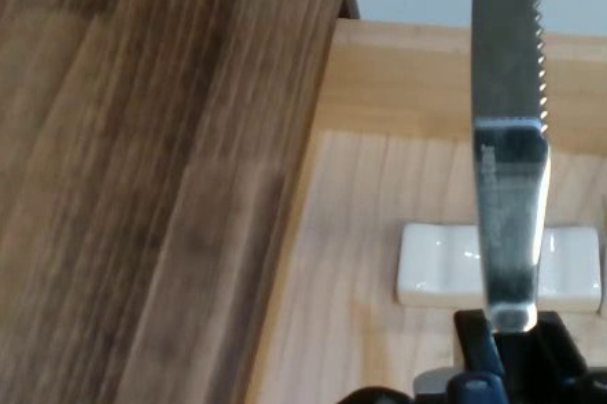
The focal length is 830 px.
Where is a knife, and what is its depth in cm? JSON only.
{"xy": [511, 146], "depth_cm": 15.9}
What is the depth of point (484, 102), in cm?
15.9
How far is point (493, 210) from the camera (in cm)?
16.6
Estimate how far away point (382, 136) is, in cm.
49.9
